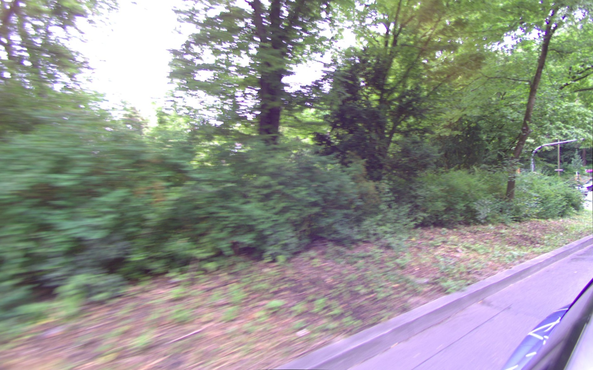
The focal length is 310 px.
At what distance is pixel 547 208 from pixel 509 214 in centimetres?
344

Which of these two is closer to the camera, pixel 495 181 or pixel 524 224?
pixel 524 224

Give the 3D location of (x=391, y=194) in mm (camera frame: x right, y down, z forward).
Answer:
(2493, 323, 7714)

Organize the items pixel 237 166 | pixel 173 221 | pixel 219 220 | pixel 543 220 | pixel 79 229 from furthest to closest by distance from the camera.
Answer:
1. pixel 543 220
2. pixel 237 166
3. pixel 219 220
4. pixel 173 221
5. pixel 79 229

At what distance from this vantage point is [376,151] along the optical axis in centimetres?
847

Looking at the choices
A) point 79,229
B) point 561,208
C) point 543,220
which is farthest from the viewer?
point 561,208

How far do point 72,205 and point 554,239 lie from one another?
33.6 feet

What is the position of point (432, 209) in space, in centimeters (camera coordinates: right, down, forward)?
(361, 69, 791)

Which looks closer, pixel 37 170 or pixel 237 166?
pixel 37 170

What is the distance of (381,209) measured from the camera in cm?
747

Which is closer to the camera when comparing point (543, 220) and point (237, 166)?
point (237, 166)

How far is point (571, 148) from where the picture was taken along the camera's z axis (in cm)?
4955

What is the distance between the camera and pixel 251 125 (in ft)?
24.3

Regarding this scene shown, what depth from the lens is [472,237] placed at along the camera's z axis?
283 inches

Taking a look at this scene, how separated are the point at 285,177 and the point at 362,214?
7.83 ft

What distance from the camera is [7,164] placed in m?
3.49

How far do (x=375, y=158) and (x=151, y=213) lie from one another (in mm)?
6153

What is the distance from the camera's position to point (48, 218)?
2.97 meters

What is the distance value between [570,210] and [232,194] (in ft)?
52.0

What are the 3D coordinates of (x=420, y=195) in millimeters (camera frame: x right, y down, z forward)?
(3122, 327, 7469)

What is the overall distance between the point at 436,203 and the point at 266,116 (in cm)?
481

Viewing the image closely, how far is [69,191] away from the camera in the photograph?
10.5 feet

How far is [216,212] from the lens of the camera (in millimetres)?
4198
